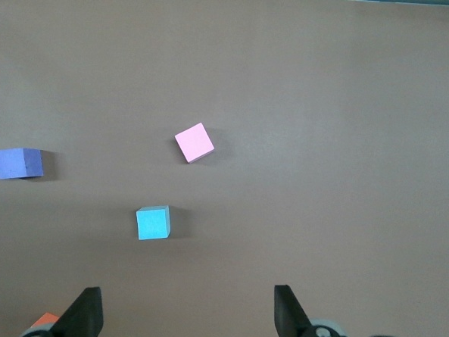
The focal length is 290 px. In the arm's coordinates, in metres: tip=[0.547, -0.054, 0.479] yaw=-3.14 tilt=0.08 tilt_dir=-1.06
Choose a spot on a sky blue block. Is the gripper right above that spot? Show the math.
Sky blue block: at (154, 219)
Spot straight below the gripper: (210, 200)
Gap right in the image ≈ -0.113 m
Gap up in the image ≈ -0.030 m
Image right, in the arm's axes = (cos(yaw), sin(yaw)) = (cos(-3.14), sin(-3.14)) = (-1.000, -0.002)
Image up, in the arm's axes = (-sin(yaw), cos(yaw)) = (0.002, -1.000)
Move = gap right · image right + gap up · image up = -0.113 · (-1.000, -0.002) + (-0.030) · (0.002, -1.000) = (0.113, 0.030) m
Goal = tip + move = (0.547, -0.054) + (0.113, 0.030) = (0.660, -0.024) m
Length of the move = √(0.113² + 0.030²) = 0.117 m
Lined up (within 0.02 m)? 0.117 ≥ 0.02, so no
